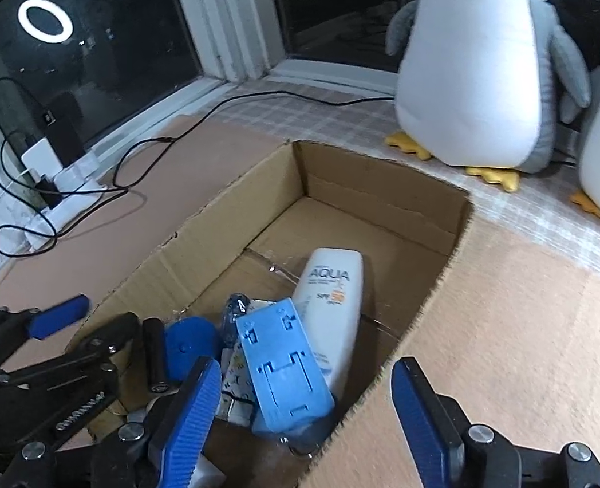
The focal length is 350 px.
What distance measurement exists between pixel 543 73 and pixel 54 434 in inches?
16.50

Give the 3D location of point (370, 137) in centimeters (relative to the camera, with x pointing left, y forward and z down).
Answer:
(-8.2, 40.1, -12.7)

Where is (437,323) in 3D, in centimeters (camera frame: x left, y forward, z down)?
(-9.6, 22.8, 5.4)

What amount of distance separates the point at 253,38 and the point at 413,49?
0.343 m

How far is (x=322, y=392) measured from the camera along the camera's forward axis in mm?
167

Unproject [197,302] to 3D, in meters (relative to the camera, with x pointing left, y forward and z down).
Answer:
(0.082, 0.273, 0.046)

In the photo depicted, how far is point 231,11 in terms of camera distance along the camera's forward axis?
0.495 m

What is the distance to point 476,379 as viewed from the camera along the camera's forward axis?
7.69 inches

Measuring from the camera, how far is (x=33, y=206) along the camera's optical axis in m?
0.374

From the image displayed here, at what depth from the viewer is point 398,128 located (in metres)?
0.407

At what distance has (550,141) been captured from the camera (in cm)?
27.3

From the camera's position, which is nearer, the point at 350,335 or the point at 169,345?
the point at 350,335

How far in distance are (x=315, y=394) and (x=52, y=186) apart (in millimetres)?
422

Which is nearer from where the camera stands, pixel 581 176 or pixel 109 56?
pixel 581 176

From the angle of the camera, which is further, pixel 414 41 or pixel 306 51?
pixel 306 51

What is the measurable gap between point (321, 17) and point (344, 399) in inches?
21.23

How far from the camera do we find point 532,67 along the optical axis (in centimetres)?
23.2

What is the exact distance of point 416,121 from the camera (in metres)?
0.331

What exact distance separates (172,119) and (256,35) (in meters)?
0.204

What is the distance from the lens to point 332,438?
5.29 inches

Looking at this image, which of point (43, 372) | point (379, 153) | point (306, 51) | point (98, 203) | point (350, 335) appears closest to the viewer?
point (43, 372)

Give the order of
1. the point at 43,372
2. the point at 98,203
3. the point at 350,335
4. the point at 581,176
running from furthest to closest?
the point at 98,203 > the point at 581,176 > the point at 350,335 > the point at 43,372

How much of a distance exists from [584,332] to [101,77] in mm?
674
